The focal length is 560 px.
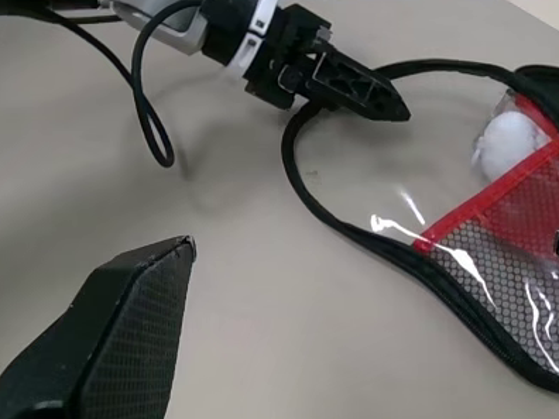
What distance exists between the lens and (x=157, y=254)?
0.292ft

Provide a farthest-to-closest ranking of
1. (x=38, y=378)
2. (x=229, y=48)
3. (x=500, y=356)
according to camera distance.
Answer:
(x=229, y=48) > (x=500, y=356) > (x=38, y=378)

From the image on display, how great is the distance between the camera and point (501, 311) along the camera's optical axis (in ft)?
0.907

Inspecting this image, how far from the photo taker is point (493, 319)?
0.268m

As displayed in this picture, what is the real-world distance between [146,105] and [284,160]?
0.097 meters

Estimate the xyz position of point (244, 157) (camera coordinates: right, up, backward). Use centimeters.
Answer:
(-2.3, 3.7, -38.5)

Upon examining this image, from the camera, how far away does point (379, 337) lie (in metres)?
0.272

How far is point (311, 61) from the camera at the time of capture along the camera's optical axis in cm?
36.2

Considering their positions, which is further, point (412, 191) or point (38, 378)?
point (412, 191)

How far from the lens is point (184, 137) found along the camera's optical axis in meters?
0.400

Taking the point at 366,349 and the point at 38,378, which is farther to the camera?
the point at 366,349

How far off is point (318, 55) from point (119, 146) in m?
0.151

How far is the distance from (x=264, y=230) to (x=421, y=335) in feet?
0.364

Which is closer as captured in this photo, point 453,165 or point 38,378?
point 38,378

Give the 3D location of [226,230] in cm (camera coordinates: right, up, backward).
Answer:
(-3.1, -1.2, -33.1)

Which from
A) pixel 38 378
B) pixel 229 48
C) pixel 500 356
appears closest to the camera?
pixel 38 378

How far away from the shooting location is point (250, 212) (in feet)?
1.126

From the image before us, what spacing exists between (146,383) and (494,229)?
0.267m

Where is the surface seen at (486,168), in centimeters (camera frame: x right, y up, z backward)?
(13.6, 2.7, -35.4)

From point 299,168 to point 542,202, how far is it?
0.156 meters

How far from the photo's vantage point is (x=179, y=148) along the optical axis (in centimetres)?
39.1

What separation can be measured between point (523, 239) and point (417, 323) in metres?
0.079

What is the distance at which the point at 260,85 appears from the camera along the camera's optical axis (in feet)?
1.218
